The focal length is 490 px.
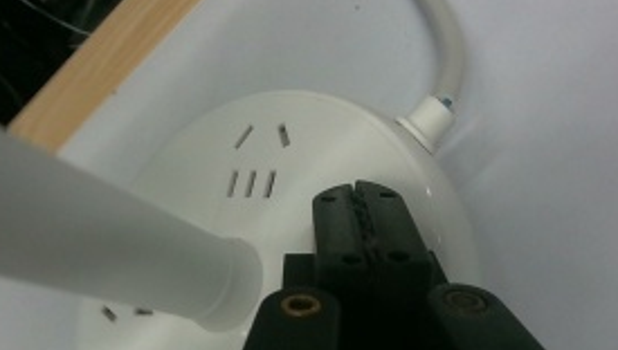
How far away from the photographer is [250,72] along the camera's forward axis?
0.640 feet

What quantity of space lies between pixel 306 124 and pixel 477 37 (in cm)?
6.2

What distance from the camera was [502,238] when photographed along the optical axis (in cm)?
12.4

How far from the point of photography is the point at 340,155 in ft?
0.404

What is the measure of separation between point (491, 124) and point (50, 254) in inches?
4.48

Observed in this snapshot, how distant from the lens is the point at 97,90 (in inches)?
10.87

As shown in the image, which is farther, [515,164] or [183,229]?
[515,164]

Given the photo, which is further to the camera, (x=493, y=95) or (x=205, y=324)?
(x=493, y=95)

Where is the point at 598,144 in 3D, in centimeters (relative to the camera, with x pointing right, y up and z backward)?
(7.2, 0.7, -12.2)

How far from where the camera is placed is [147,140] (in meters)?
0.211

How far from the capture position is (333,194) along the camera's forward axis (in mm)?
104

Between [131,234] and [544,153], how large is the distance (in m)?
0.103

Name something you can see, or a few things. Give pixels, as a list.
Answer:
- white cable [448,43]

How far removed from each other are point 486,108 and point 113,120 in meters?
0.167

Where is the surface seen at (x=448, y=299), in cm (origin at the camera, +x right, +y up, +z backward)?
(2.1, -1.9, -7.2)

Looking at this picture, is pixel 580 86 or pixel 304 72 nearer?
pixel 580 86

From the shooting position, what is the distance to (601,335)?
0.105 metres

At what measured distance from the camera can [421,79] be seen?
155mm
